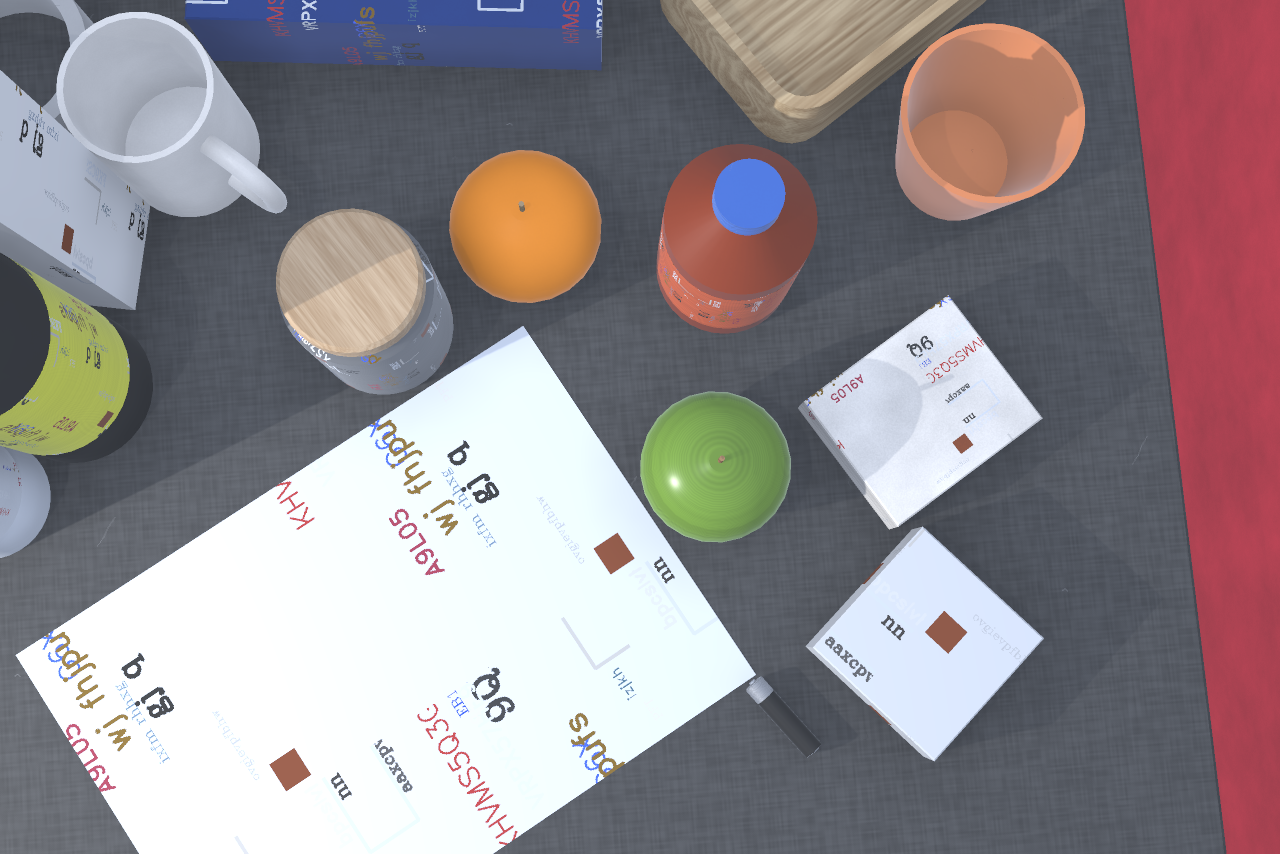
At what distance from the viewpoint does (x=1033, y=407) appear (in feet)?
2.570

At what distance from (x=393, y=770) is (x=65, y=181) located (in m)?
0.316

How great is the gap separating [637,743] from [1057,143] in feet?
1.160

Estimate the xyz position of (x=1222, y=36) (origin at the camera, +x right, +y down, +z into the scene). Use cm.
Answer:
(41.1, -27.6, 112.9)

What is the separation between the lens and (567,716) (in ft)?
2.581

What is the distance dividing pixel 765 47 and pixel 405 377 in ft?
0.836

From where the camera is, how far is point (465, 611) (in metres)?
0.791

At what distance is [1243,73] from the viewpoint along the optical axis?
1099 millimetres

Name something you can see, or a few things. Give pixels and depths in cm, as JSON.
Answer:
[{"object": "jar", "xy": [364, 301], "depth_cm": 68.7}]

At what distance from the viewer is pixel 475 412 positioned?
31.61 inches

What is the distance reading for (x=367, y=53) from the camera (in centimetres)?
80.5

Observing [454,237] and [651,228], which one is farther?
[651,228]

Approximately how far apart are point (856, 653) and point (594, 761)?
13.9 centimetres

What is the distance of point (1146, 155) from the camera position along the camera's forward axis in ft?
4.246

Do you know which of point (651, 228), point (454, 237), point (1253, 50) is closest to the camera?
point (454, 237)

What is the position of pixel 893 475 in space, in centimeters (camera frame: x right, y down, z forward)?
(12.3, 2.4, 77.8)

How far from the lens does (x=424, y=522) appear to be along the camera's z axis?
2.611 feet
